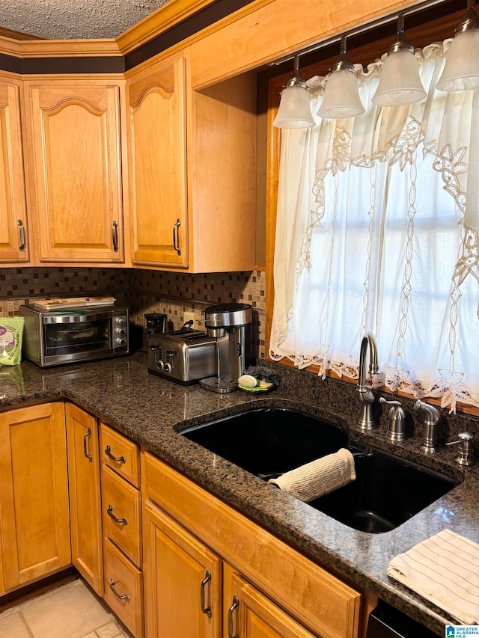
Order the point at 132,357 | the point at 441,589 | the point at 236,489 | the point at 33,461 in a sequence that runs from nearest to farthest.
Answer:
the point at 441,589, the point at 236,489, the point at 33,461, the point at 132,357

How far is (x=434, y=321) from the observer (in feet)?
4.74

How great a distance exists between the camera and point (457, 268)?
1313 mm

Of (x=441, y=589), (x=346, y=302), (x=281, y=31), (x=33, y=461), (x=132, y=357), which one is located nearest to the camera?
(x=441, y=589)

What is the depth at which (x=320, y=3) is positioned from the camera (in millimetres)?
1291

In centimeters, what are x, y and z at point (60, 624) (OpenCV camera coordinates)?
(-72, 122, 196)

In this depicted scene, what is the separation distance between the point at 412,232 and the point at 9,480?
1740 mm

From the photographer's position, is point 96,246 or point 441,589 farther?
point 96,246

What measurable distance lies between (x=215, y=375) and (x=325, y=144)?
99cm

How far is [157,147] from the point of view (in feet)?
6.56

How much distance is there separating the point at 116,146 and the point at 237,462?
147 cm

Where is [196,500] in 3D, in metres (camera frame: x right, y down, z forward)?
(-0.12, 0.50, 1.33)

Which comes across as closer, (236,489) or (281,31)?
(236,489)

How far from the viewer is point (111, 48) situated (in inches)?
83.5

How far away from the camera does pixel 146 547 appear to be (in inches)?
63.8

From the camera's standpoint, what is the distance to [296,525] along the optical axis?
1038mm

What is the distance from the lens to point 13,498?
195 cm

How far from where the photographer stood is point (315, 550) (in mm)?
984

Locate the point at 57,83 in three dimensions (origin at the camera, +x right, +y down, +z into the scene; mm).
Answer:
(-804, -1040, 2158)

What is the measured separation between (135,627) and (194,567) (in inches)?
23.1

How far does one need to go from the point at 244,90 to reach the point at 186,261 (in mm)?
717

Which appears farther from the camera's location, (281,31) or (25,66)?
(25,66)

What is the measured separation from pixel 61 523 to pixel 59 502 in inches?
3.8
